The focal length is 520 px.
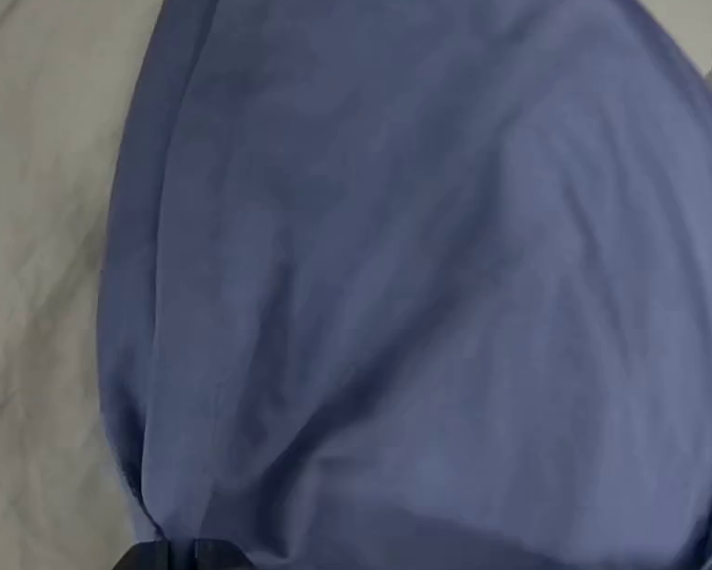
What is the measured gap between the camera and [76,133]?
156 millimetres

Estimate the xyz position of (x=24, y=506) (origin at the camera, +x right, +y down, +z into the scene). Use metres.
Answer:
(-0.102, 0.072, 0.133)

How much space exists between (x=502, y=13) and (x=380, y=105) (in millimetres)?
92

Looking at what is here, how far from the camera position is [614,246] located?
0.237m

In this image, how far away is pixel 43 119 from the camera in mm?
151

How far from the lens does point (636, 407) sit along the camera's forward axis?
9.19 inches

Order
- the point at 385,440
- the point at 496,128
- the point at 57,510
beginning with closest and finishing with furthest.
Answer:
the point at 57,510 → the point at 385,440 → the point at 496,128

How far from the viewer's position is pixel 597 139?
238 mm

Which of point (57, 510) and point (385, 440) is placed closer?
point (57, 510)

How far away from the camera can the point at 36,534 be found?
13.3cm

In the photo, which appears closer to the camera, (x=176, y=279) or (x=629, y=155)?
(x=176, y=279)

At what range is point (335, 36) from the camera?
192mm

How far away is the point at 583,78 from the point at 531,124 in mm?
50

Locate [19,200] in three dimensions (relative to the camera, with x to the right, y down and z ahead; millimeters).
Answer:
(-106, -30, 144)

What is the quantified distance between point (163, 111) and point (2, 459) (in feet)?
0.428

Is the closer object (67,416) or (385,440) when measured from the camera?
(67,416)

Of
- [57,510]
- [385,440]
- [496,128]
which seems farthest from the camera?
[496,128]

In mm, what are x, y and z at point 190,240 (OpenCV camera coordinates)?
(-50, -14, 156)

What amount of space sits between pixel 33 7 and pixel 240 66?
8.2cm

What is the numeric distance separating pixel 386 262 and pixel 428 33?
4.01 inches

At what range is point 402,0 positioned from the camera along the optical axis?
20.7 centimetres

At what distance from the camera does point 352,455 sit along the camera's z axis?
168 mm

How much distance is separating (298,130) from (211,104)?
0.032 meters
